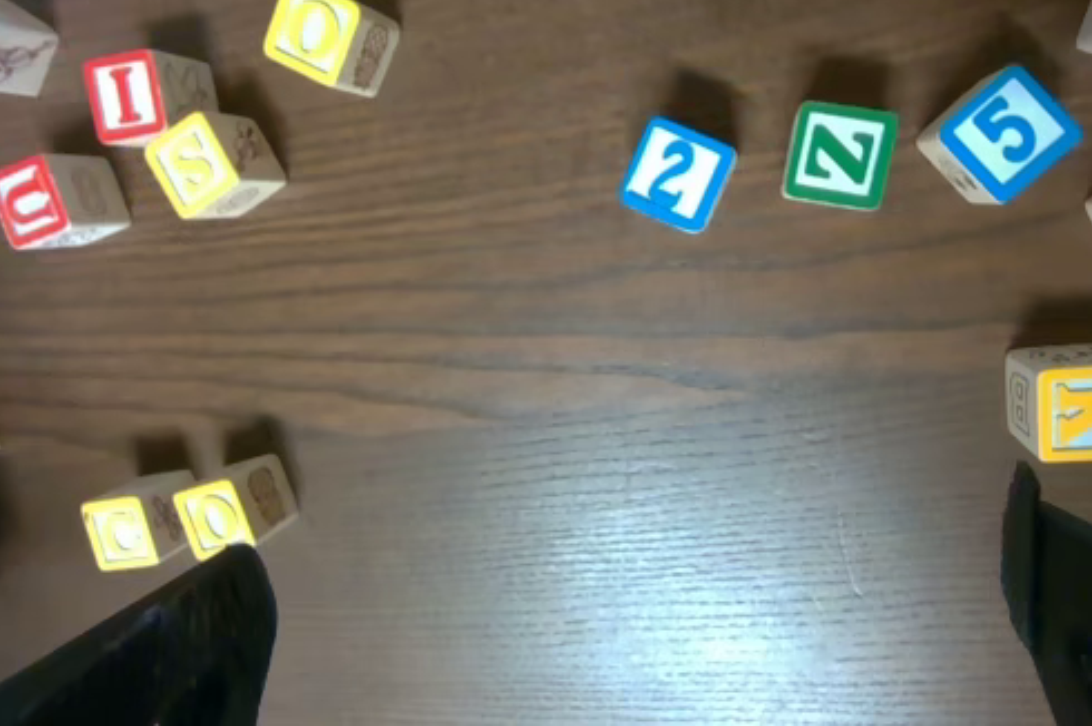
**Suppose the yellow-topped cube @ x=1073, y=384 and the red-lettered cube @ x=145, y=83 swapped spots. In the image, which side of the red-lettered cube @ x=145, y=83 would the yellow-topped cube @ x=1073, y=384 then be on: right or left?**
left

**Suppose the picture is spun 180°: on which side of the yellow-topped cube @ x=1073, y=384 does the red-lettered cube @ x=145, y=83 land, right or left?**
right

